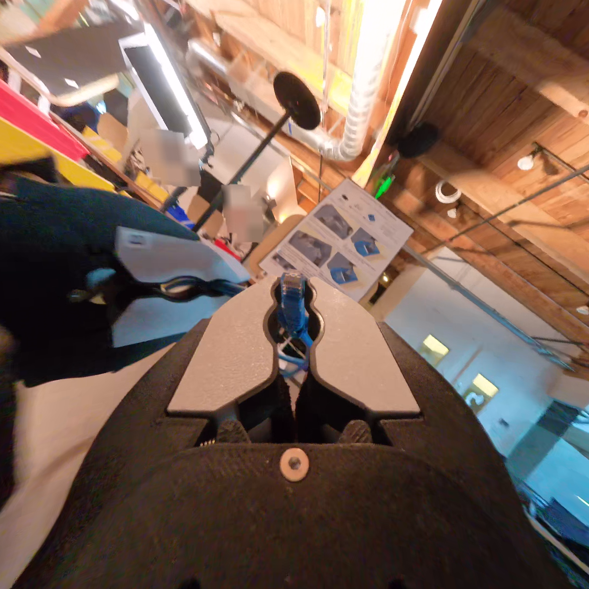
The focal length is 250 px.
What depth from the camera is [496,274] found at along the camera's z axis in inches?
158.79

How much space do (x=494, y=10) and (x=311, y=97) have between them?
1.572 meters

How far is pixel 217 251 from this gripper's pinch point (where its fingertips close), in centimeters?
5.3

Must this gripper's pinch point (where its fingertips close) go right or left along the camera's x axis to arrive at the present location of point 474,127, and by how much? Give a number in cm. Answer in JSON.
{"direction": "right", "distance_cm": 190.3}

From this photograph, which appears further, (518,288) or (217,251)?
(518,288)

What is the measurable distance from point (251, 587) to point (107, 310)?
13.1 cm

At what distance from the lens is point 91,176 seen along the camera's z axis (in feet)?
1.363

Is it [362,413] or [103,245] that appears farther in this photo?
[103,245]

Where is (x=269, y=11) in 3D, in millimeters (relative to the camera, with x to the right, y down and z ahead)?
(-325, -3627, 3170)

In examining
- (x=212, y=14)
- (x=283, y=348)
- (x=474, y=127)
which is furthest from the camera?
(x=212, y=14)

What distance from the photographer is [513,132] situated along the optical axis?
239.9 centimetres

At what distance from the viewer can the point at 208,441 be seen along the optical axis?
6.1 cm

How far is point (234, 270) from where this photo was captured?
0.168 meters

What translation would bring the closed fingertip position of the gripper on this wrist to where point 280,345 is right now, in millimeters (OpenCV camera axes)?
(-39, 154, 558)

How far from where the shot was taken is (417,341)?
4687 millimetres

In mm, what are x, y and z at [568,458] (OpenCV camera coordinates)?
(4246, 2535, 3828)

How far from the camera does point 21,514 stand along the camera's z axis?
0.400 ft

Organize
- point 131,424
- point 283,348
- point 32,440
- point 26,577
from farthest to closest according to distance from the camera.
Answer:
point 283,348 → point 32,440 → point 131,424 → point 26,577

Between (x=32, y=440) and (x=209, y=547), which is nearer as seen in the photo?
(x=209, y=547)

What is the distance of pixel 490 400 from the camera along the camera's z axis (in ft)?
14.802

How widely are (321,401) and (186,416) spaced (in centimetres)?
3.6

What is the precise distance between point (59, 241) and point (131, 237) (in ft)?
0.084

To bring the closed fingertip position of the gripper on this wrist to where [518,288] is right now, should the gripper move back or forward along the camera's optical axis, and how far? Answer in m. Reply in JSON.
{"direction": "forward", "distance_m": 3.841}

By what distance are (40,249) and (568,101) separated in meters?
2.953

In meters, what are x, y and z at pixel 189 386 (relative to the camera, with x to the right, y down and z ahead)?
(-0.030, 0.026, 0.069)

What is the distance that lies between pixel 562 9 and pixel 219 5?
378.7 cm

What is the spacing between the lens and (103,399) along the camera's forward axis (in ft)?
0.665
